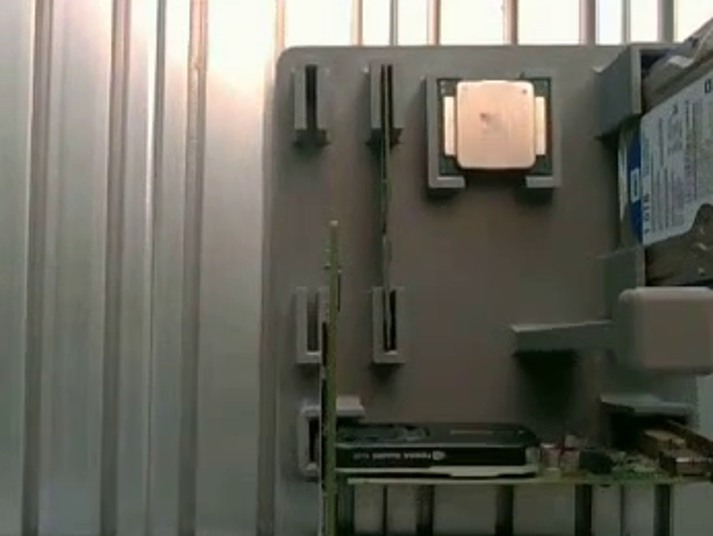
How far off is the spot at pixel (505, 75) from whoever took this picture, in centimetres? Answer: 42.4 centimetres.
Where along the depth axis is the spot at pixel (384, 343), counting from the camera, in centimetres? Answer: 38.5 centimetres.
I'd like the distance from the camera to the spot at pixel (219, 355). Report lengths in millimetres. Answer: 398 millimetres.
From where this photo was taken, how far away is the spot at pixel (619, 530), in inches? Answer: 15.9 inches.
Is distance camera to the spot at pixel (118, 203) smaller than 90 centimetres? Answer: Yep.
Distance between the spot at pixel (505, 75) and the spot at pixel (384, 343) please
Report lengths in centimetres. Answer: 15.0 centimetres.
